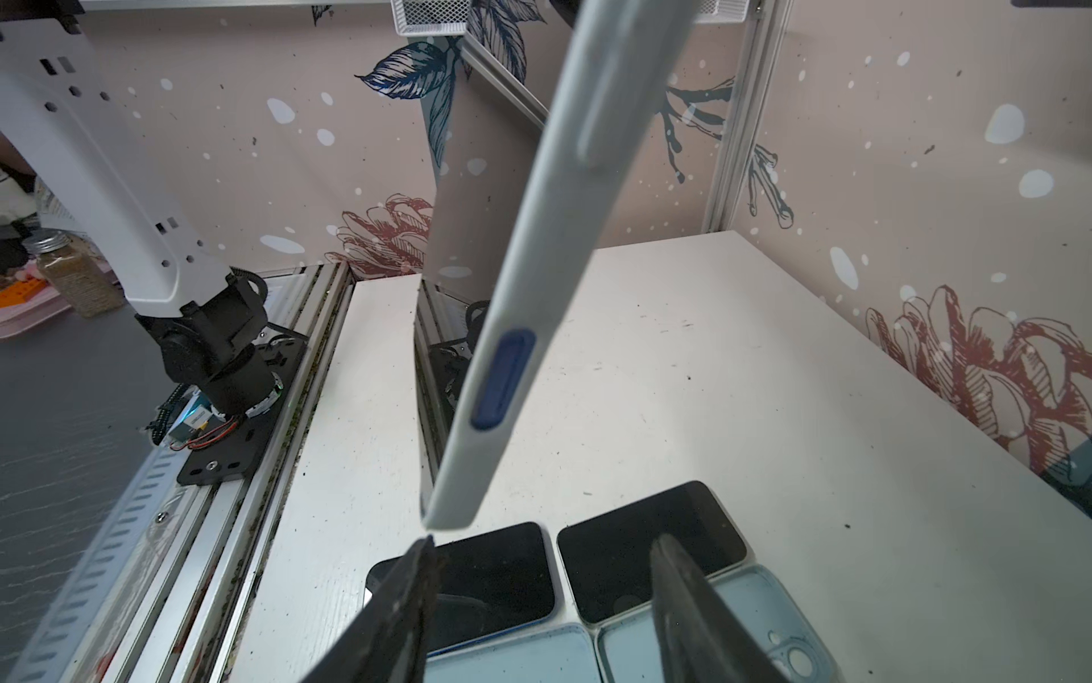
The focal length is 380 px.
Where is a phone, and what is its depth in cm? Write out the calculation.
Pixel: (604, 546)
Edge pixels: (569, 580), (726, 514)
Apparent size = √((726 − 569)² + (580 − 514)²) = 170 px
Physical size ≈ 14.6 cm
Distance from the camera = focal length × physical size / apparent size = 380 × 14.6 / 170 = 32.6 cm
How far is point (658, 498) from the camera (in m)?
0.35
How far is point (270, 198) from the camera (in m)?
0.62
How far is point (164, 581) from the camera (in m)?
0.32
